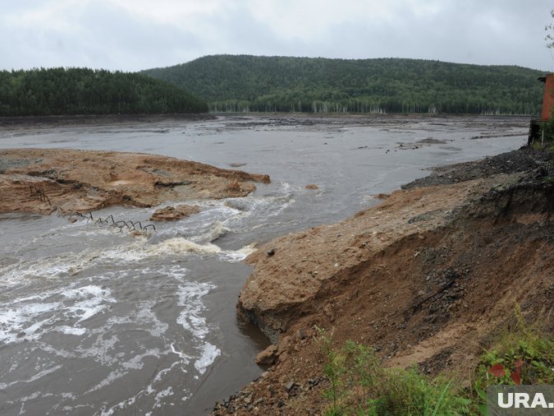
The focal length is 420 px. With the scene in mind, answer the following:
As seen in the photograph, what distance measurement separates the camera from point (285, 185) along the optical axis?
23.9 m

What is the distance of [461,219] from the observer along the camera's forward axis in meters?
8.67

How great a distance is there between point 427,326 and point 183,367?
4283 millimetres

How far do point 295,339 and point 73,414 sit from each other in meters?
3.67

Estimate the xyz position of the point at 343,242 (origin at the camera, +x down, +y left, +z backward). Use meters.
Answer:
(0.81, -1.54, -9.61)

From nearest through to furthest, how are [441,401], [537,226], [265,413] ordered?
[441,401] → [265,413] → [537,226]

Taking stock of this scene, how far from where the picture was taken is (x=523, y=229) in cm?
756

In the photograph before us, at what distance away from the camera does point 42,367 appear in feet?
25.3

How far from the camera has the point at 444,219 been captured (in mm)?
9190

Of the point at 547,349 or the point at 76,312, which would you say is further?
the point at 76,312

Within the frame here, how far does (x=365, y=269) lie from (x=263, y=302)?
86.4 inches

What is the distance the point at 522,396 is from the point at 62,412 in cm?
643

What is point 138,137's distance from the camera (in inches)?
2190

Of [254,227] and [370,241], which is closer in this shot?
[370,241]

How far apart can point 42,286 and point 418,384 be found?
10.3 meters

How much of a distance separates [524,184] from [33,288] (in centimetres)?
1186

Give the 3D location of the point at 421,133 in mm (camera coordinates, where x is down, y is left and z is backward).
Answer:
(-10702, -20820, -59536)

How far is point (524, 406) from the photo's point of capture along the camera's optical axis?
3.39m

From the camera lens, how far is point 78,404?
6.70 metres

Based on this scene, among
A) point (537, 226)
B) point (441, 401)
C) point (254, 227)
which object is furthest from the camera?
point (254, 227)

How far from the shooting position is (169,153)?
1510 inches

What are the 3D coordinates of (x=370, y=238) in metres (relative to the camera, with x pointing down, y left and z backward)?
(0.70, -2.12, -9.38)

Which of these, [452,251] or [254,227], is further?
[254,227]
